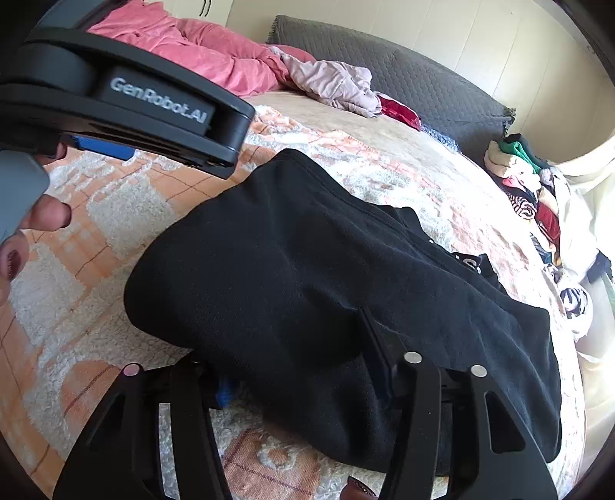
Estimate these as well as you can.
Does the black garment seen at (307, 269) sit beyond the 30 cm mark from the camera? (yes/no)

no

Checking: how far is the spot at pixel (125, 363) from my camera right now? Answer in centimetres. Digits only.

8.9

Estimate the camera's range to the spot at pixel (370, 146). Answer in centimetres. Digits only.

51.4

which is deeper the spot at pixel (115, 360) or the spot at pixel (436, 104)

spot at pixel (436, 104)

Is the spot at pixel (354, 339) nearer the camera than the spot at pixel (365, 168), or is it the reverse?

spot at pixel (354, 339)

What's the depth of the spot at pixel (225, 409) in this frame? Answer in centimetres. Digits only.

9.3

